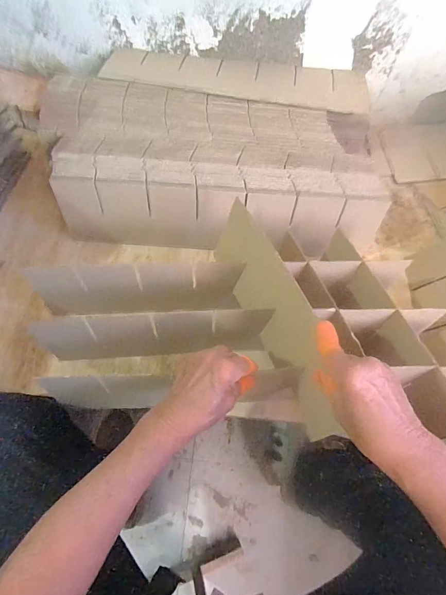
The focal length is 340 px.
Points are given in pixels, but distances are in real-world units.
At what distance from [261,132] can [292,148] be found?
69 mm

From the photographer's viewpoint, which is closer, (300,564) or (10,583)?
(10,583)

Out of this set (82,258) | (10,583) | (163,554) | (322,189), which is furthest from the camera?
(163,554)

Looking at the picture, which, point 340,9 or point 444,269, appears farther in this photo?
point 340,9

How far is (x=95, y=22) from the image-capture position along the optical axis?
709mm

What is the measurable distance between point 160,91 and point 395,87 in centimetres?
52.3

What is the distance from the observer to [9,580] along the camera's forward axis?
10.24 inches

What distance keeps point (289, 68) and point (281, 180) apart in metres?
0.358

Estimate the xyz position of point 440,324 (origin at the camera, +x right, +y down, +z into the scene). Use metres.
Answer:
(0.356, 0.044, 0.553)

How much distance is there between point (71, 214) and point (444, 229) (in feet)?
2.387

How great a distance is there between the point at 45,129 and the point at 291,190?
44.5 centimetres

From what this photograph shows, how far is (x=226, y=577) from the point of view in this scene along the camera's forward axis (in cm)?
66.6

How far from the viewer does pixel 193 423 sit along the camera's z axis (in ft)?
1.108

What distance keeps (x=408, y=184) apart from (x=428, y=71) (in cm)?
23.4

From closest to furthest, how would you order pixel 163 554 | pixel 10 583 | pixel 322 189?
pixel 10 583, pixel 322 189, pixel 163 554

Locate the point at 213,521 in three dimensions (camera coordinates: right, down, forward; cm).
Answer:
(-1.9, 47.9, 72.4)

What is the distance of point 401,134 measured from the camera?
31.23 inches

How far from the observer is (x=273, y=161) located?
589mm

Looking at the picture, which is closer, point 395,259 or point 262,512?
point 395,259

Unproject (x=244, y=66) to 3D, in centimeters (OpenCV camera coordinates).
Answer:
(4.8, -50.1, 73.4)

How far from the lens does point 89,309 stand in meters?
0.573

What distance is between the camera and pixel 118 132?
0.612m

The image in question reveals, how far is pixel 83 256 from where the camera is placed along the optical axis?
0.618 metres
